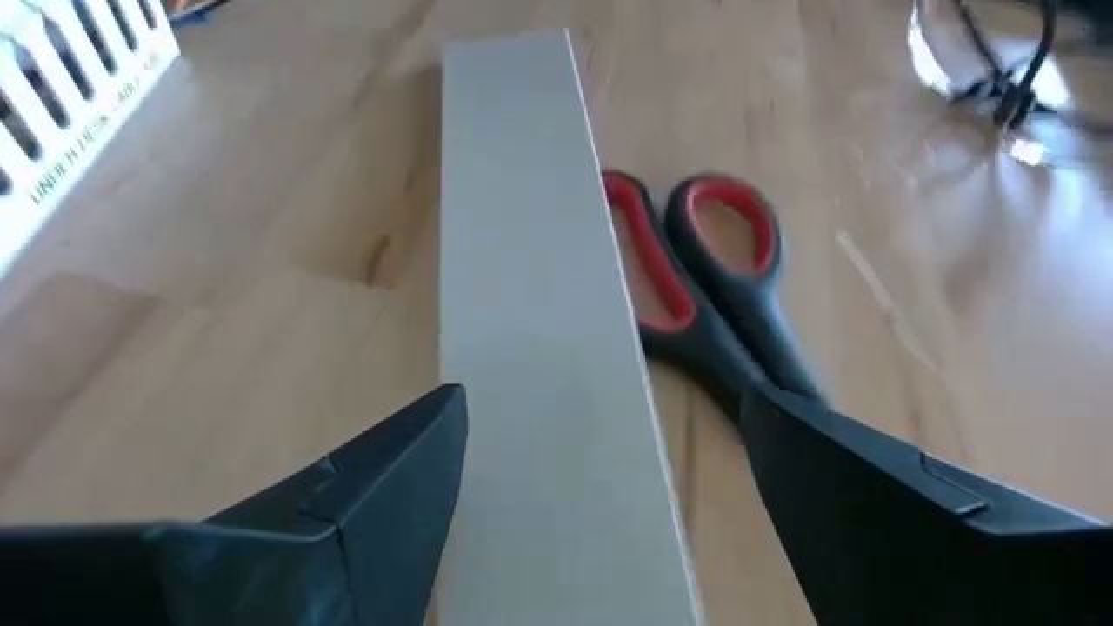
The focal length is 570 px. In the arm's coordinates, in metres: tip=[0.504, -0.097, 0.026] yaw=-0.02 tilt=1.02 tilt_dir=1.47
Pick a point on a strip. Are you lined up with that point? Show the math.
Strip: at (566, 555)
Where the gripper would land if lowered straight down: (585, 464)
Error right in the image: about -0.005 m
Error up in the image: about -0.020 m
Image right, in the arm's axes = (cos(yaw), sin(yaw)) = (cos(-0.02), sin(-0.02)) = (1.000, -0.020)
Image up, in the arm's axes = (-sin(yaw), cos(yaw)) = (0.020, 1.000)
Move = error right * image right + error up * image up = -0.005 * (1.000, -0.020) + (-0.020) * (0.020, 1.000) = (-0.005, -0.020) m
Target = tip + move = (0.504, -0.097) + (-0.005, -0.020) = (0.499, -0.117) m
Length of the move = sqrt((-0.005)^2 + (-0.020)^2) = 0.021 m
Lined up (within 0.02 m)? 0.021 >= 0.02, so no
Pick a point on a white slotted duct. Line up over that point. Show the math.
White slotted duct: at (87, 80)
Where the gripper would land if lowered straight down: (585, 464)
Error right in the image: about -0.160 m
Error up in the image: about 0.115 m
Image right, in the arm's axes = (cos(yaw), sin(yaw)) = (cos(-0.02), sin(-0.02)) = (1.000, -0.020)
Image up, in the arm's axes = (-sin(yaw), cos(yaw)) = (0.020, 1.000)
Move = error right * image right + error up * image up = -0.160 * (1.000, -0.020) + 0.115 * (0.020, 1.000) = (-0.158, 0.118) m
Target = tip + move = (0.504, -0.097) + (-0.158, 0.118) = (0.346, 0.021) m
Length of the move = sqrt((-0.158)^2 + 0.118^2) = 0.197 m
Lined up already (within 0.02 m)? 0.197 >= 0.02, so no
